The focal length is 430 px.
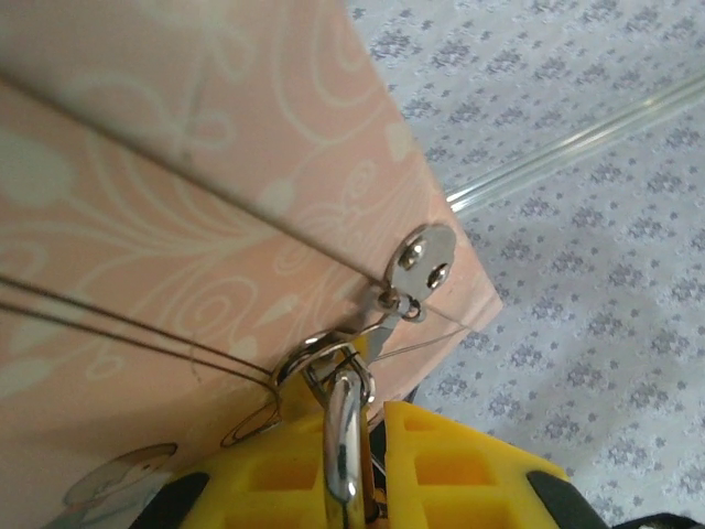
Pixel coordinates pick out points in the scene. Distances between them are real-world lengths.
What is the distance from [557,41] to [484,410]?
0.554m

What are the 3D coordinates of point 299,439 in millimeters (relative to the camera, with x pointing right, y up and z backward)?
(-10, -30, -74)

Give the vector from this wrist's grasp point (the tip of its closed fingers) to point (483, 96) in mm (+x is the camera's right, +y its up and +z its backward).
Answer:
(179, 279, -528)

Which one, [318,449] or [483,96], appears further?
[483,96]

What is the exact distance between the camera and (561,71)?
625 millimetres

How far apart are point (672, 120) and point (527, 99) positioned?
29.8 cm

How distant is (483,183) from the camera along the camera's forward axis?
79.8cm

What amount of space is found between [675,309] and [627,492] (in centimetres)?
27.6

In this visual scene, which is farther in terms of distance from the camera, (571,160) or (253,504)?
(571,160)

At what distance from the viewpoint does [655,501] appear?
0.584 metres

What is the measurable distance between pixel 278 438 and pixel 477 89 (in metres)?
0.628

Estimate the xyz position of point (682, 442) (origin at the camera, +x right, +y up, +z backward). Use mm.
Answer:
(451, -246, -594)

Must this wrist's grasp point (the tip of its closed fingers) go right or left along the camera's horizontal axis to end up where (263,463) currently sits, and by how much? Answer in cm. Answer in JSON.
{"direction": "left", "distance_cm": 1.7}

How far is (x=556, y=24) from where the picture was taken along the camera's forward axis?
550 millimetres

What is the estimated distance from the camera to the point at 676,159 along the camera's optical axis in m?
0.717

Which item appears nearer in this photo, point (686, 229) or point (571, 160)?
point (686, 229)

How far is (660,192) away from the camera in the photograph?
71.0cm

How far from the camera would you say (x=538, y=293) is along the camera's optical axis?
729mm

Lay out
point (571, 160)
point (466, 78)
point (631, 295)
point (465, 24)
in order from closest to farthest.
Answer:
point (465, 24), point (466, 78), point (631, 295), point (571, 160)

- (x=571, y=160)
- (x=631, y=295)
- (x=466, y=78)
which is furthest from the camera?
(x=571, y=160)

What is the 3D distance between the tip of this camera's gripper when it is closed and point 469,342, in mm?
686

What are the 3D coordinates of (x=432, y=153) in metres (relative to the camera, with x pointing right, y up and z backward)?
(0.120, 0.180, -0.698)

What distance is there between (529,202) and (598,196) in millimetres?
113

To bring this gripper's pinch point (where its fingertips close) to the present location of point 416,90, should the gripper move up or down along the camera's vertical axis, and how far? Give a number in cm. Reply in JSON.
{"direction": "up", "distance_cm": 26.7}

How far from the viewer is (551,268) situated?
2.407ft

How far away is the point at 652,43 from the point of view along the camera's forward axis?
2.076 ft

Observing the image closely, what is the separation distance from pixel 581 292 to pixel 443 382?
272 millimetres
